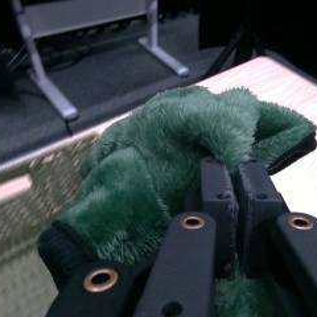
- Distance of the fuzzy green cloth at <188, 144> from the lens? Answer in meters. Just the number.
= 0.111
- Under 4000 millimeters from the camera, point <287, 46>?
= yes
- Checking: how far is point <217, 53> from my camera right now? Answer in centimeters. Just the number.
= 198.8
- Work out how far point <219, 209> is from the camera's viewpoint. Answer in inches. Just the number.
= 3.0
